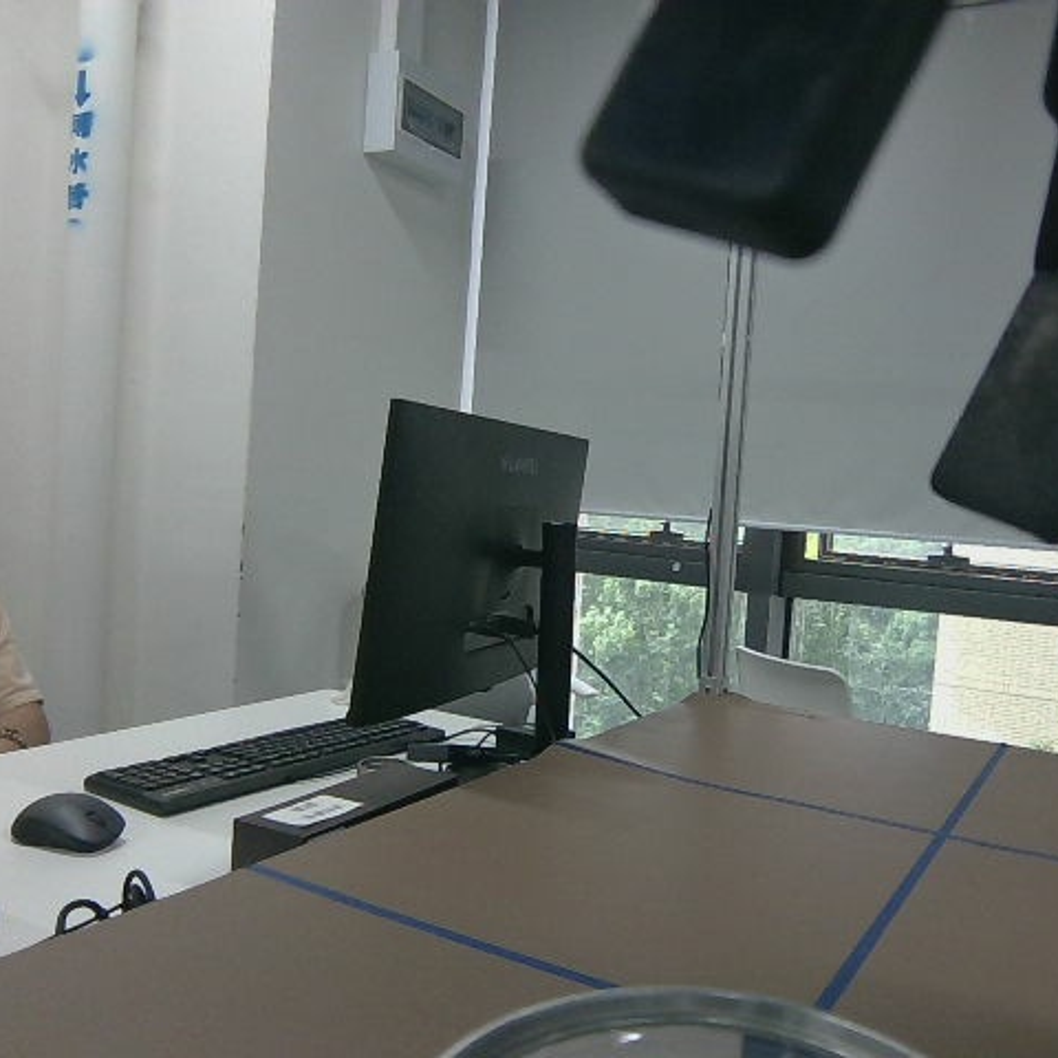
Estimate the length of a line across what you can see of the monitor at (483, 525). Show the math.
Physical size ≈ 31.0 cm
Endpoints: (461, 695), (498, 422)
Size in the image = √((498 - 461)² + (695 - 422)²) = 275 px
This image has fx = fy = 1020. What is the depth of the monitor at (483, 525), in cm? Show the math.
Depth = focal length × physical size / size in the image = 1020 × 31.0 / 275 = 115.0 cm
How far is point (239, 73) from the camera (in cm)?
222.9
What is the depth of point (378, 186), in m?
2.529
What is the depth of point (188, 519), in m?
2.291
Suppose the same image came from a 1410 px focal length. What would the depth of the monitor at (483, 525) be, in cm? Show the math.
Depth = focal length × physical size / size in the image = 1410 × 31.0 / 275 = 158.9 cm
